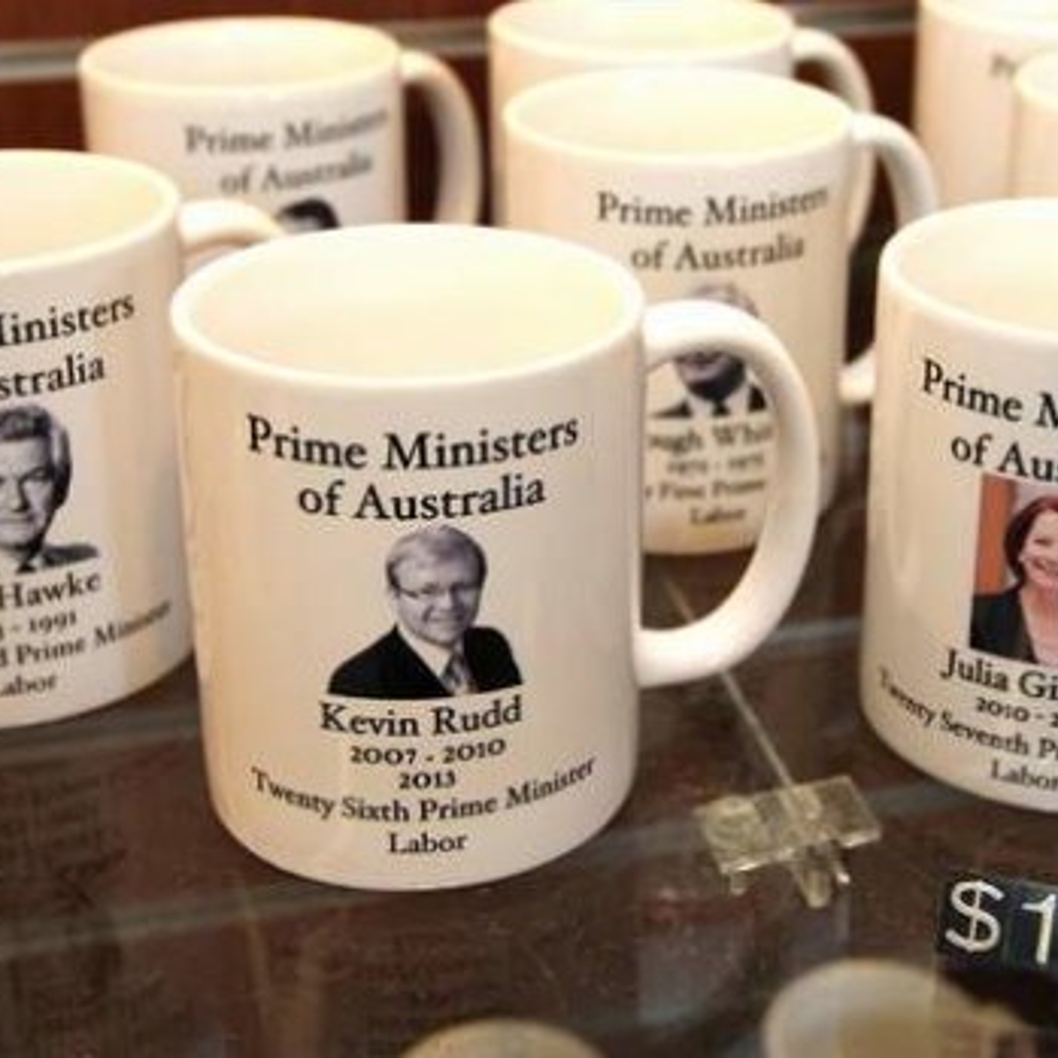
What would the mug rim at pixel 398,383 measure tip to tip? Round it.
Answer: 0.08 metres
